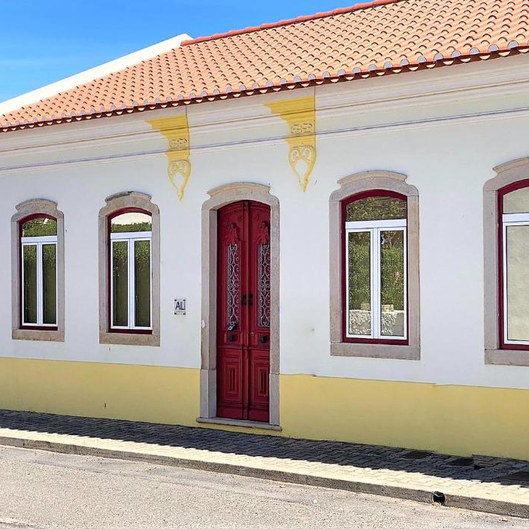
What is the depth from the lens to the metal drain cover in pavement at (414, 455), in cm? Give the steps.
Edge pixels: (401, 455), (431, 455)
Actual span across the view ≈ 29.8 cm
Apparent span = 431 - 401 = 30 px
Focal length ≈ 940 px
Depth = focal length * actual span / apparent span = 940 * 29.8 / 30 = 933.7 cm
